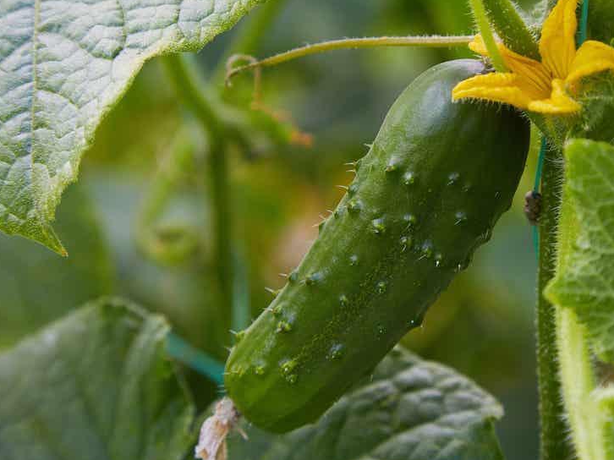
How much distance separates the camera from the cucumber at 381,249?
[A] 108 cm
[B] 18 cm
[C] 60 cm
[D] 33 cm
D
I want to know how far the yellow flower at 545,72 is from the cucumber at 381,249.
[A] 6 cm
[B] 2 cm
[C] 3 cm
A
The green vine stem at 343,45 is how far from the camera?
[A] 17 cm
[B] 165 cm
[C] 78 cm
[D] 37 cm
D
